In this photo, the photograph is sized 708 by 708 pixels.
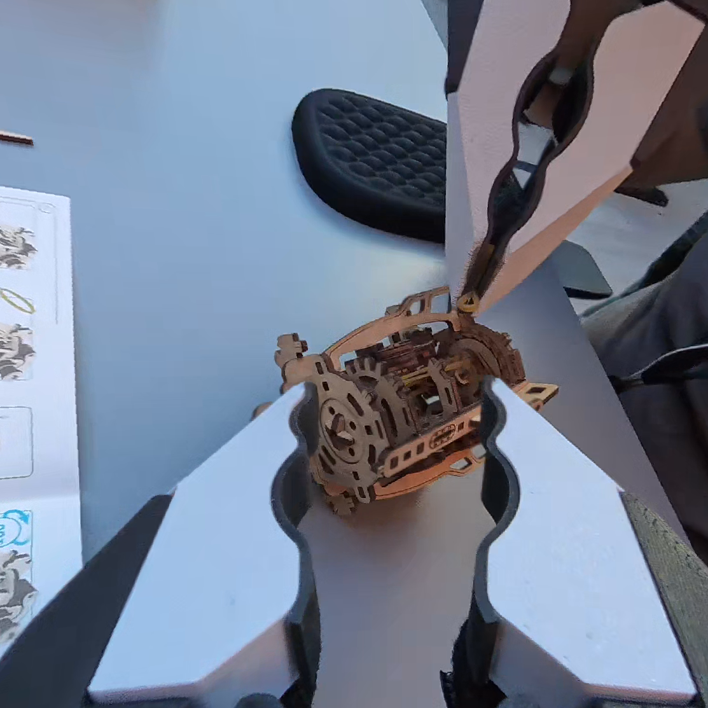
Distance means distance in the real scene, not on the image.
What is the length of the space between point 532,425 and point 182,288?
0.197 meters

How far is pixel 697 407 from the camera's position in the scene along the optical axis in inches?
12.21

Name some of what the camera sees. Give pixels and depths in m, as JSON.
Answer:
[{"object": "worktop", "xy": [201, 97], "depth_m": 0.359}]

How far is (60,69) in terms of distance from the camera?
325mm

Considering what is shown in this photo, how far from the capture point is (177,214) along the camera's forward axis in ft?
0.944

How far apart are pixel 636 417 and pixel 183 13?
17.09 inches

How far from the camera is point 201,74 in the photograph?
376 millimetres

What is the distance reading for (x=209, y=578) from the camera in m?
0.075

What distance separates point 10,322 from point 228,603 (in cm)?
18.7

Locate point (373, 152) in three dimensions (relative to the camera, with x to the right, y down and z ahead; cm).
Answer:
(1.6, -12.9, 36.4)

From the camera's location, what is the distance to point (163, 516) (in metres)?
0.088

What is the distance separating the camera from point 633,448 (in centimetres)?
30.6

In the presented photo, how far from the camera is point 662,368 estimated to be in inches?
12.69

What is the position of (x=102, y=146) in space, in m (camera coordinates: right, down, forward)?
(-0.128, -0.102, 0.299)
